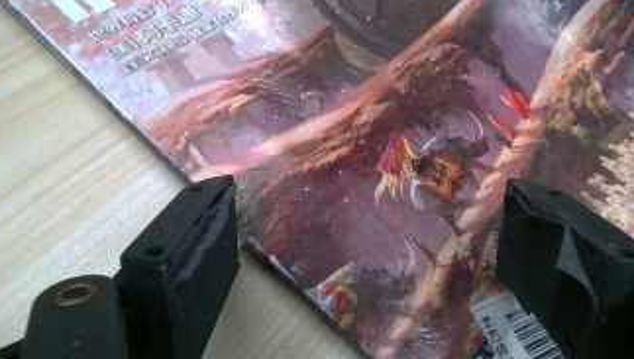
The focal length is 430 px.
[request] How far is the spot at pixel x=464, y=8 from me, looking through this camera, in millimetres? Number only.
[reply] 152
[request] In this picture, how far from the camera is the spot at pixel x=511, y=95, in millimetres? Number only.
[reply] 136
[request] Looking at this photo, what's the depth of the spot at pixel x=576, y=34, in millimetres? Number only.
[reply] 149
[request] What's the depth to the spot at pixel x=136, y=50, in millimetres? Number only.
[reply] 132
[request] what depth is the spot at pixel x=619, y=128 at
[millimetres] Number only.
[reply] 132
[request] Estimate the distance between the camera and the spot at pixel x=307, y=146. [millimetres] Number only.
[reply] 119
